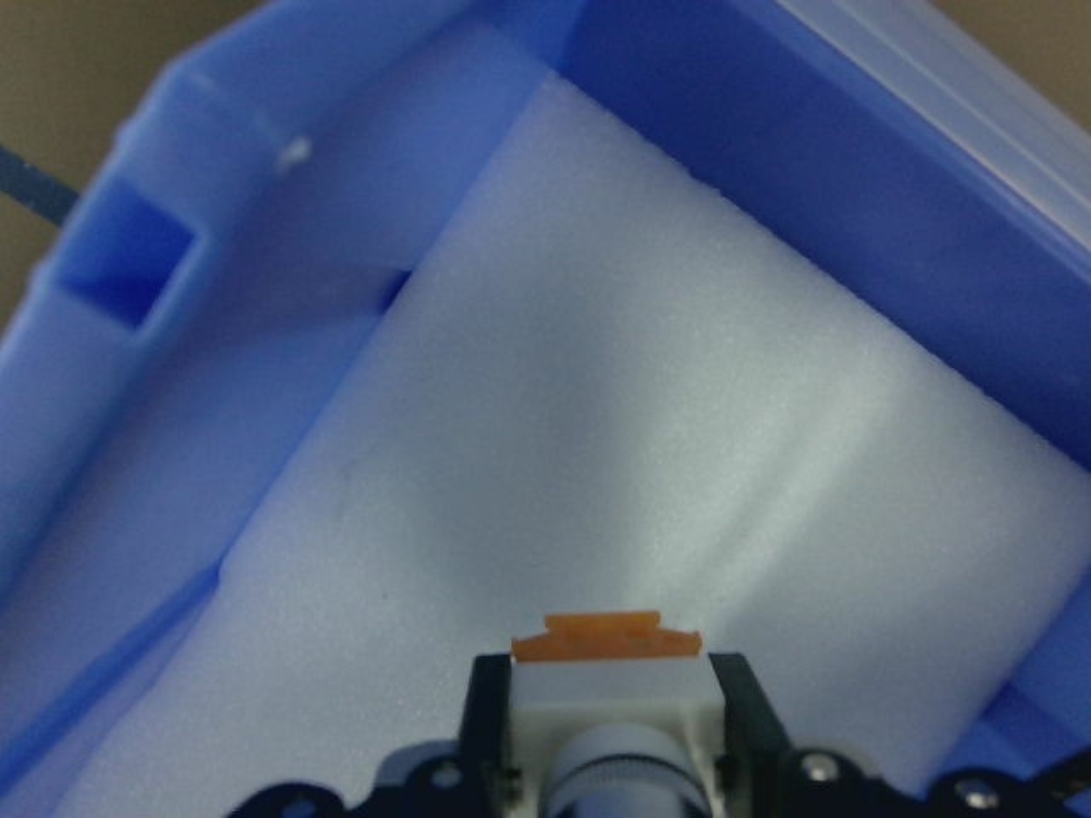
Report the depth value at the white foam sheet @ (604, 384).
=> roughly 0.205 m
